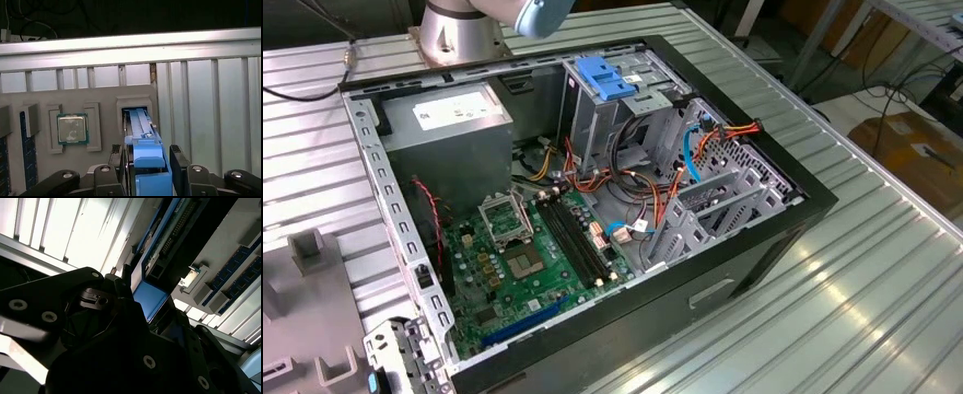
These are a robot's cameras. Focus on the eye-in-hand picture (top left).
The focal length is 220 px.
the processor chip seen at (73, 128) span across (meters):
0.036
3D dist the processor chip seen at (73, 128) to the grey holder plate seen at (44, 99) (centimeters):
5.3
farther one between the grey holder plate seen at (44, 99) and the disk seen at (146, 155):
grey holder plate
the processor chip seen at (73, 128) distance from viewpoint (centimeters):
25.5
